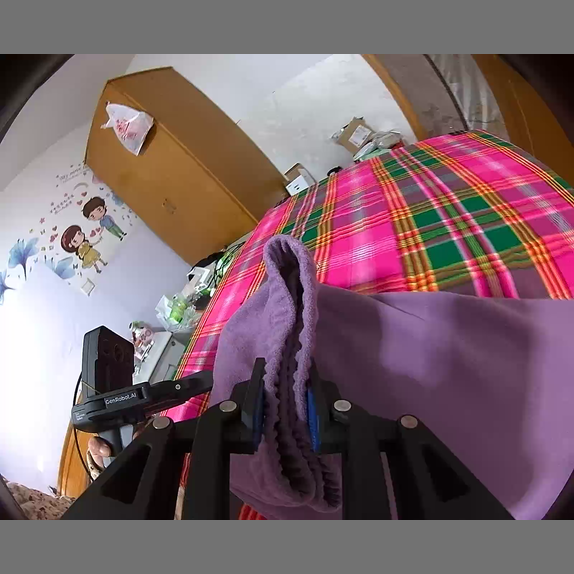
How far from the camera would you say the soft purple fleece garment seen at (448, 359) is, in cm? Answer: 11.1cm
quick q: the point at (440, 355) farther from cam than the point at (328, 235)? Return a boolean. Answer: false
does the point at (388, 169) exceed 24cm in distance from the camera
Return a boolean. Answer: true
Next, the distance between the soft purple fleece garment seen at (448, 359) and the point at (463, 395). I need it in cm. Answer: 2.8cm
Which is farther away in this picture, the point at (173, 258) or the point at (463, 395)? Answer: the point at (173, 258)
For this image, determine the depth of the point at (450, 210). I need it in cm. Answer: 20.3cm
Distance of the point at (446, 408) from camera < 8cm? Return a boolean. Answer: false
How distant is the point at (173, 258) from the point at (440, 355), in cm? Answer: 180.1cm
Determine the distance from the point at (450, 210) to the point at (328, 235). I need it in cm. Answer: 20.1cm
